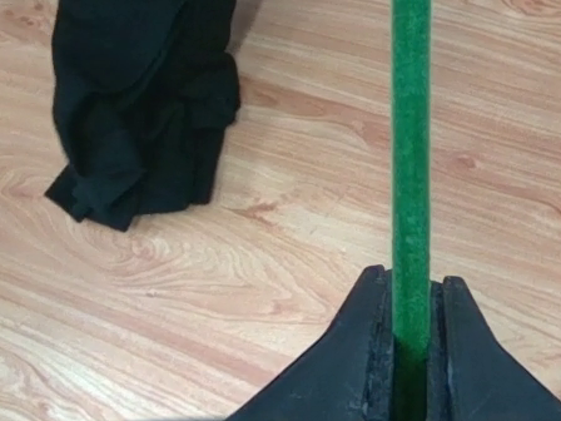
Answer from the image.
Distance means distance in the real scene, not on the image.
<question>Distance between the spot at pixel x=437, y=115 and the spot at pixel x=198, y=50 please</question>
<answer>12.8 centimeters.</answer>
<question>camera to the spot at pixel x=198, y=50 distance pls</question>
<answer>42.9 centimeters.</answer>
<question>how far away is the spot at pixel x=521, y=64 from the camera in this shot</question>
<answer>41.2 centimeters.</answer>
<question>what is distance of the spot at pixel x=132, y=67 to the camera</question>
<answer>41.5 centimeters.</answer>
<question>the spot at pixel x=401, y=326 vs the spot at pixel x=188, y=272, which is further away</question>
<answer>The spot at pixel x=188, y=272.</answer>
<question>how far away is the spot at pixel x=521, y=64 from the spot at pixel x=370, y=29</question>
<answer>8.6 centimeters.</answer>
